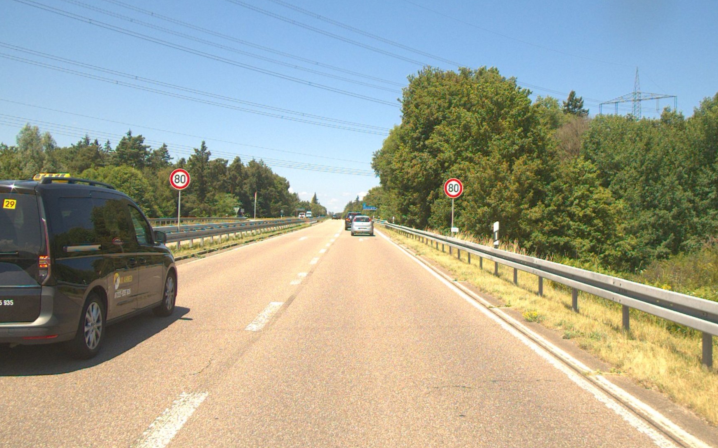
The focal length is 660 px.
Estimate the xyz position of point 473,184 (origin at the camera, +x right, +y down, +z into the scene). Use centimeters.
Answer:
(627, -204, 3633)

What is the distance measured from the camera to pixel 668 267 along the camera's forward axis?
14051 mm

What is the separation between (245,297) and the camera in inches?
489

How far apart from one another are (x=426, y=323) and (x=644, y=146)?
5136 centimetres

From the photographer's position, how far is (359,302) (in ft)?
39.1

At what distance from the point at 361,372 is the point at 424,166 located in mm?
43932

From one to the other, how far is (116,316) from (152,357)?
2.48ft

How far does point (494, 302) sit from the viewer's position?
39.3ft

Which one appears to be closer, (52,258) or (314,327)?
(52,258)

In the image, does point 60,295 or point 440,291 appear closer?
point 60,295

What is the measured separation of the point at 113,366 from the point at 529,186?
1578 inches

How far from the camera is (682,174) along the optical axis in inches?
2266

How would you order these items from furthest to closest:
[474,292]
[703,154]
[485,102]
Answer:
[703,154], [485,102], [474,292]

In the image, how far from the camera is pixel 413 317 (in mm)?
10089

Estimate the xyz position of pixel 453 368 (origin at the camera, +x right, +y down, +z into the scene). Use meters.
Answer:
(0.96, 1.40, 6.75)

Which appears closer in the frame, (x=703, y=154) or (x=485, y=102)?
(x=485, y=102)

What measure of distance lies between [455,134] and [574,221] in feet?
34.6

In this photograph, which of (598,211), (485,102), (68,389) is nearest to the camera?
(68,389)

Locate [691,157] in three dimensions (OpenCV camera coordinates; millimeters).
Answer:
(29759, -5683, 58678)

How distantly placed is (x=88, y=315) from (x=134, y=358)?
70 cm

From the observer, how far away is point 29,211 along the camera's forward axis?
226 inches

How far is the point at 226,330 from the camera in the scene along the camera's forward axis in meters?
8.92

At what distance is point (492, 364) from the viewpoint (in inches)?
273
